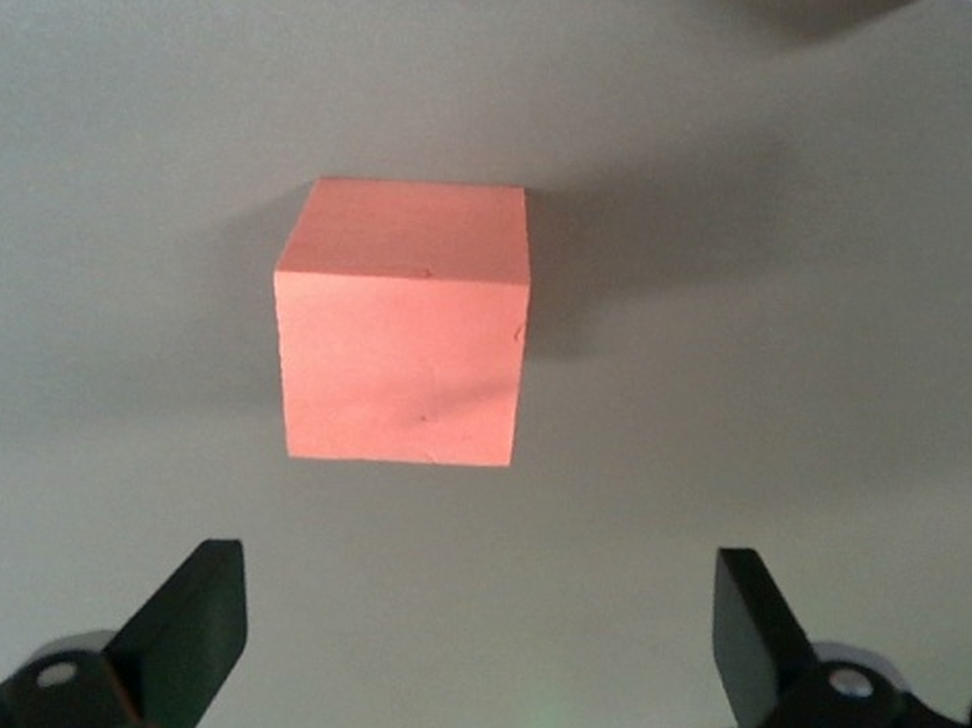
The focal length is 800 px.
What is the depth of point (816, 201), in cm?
25.0
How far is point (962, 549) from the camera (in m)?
0.337
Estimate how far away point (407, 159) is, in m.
0.238
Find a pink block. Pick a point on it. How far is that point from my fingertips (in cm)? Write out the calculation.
Where the fingertips would meet: at (480, 589), depth ≈ 16.4 cm
Pink block: at (403, 277), depth ≈ 19.4 cm
Forward = object depth - fingertip depth = 19.4 - 16.4 = 3.0 cm
Right of the fingertips ≈ -2.0 cm
Down from the fingertips ≈ -6.5 cm
Distance = √(forward² + right² + down²) = √(3.0² + (-2.0)² + (-6.5)²) = 7.4 cm
